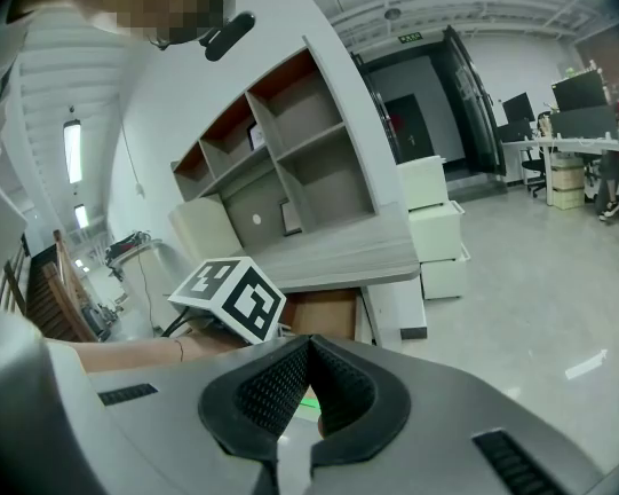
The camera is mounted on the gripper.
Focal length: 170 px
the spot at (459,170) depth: 319.4 centimeters.
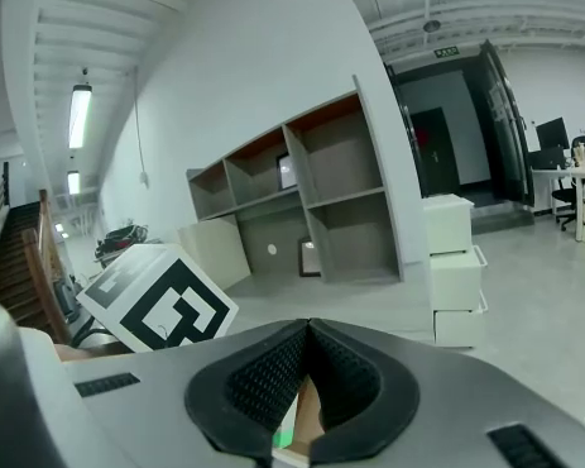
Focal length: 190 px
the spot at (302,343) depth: 10.1 centimeters.
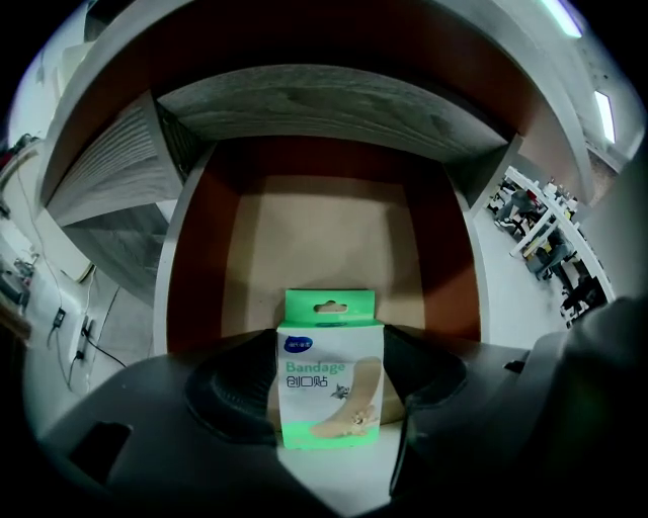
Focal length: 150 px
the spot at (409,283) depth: 12.5 centimeters.
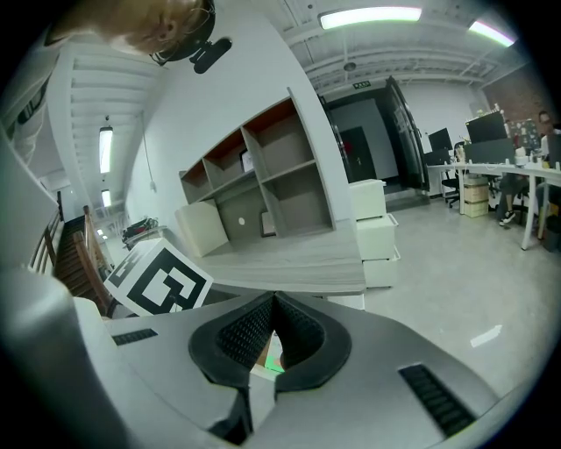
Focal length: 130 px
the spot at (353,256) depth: 28.8 centimeters.
